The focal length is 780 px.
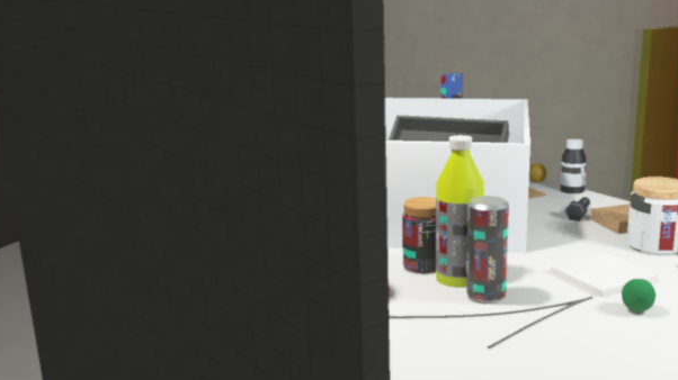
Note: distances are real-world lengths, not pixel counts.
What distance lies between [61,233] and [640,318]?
2.475 ft

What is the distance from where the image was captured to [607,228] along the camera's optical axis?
126.5 cm

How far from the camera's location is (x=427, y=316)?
96.8 centimetres

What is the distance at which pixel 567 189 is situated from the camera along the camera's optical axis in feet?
4.811

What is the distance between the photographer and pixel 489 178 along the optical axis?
115.3 centimetres

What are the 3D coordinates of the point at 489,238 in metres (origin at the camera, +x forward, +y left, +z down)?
(0.975, -0.191, 0.062)

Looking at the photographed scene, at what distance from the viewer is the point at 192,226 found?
2.139ft

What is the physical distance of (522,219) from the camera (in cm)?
115.9

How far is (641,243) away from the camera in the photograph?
114.6cm

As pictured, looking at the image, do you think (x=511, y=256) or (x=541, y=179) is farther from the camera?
(x=541, y=179)

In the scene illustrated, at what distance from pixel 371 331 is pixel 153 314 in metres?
0.387

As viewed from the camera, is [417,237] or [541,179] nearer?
[417,237]

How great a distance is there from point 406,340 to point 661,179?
0.528 meters

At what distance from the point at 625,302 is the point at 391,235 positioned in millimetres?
387

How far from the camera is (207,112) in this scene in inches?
22.91

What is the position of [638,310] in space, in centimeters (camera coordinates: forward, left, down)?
(94.8, -37.5, 15.2)

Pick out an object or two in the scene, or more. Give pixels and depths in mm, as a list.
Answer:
- jar (419, 234): 1091 mm
- can (487, 249): 979 mm
